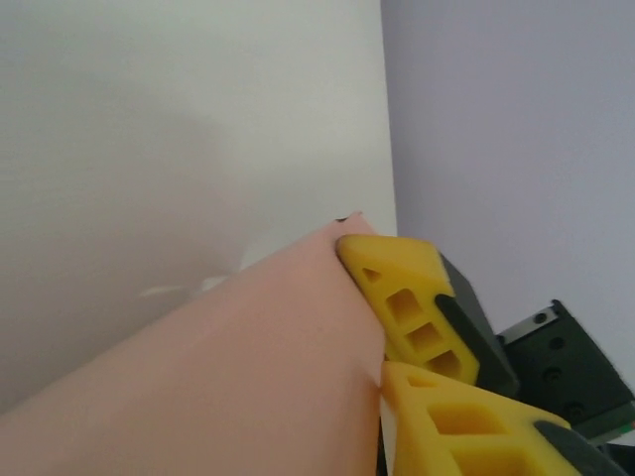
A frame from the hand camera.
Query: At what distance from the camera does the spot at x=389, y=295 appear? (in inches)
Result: 4.6
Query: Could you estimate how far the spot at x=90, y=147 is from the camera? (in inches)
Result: 7.0
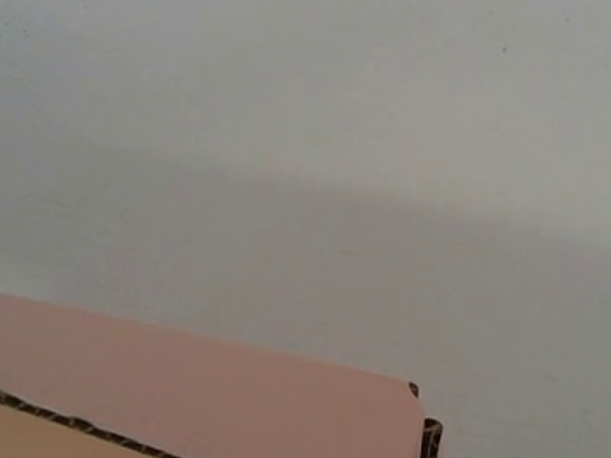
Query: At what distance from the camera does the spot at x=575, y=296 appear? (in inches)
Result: 8.2
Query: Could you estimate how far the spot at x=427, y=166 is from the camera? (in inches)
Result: 9.5
